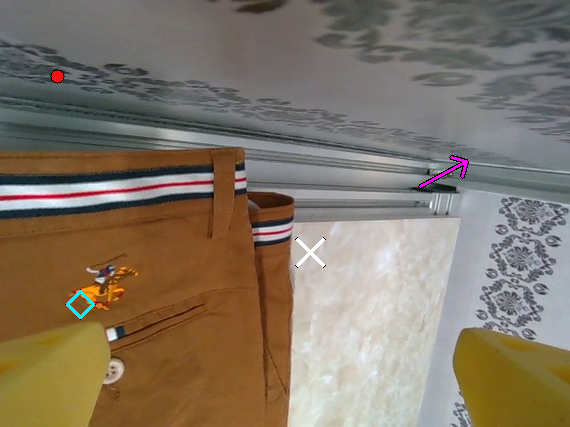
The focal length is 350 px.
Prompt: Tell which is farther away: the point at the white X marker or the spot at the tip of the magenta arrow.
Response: the spot at the tip of the magenta arrow

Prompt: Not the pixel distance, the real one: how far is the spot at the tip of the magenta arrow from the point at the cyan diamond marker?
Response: 40.8 centimetres

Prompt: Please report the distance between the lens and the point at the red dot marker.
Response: 13.9 centimetres

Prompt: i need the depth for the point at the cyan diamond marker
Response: 18.5 centimetres

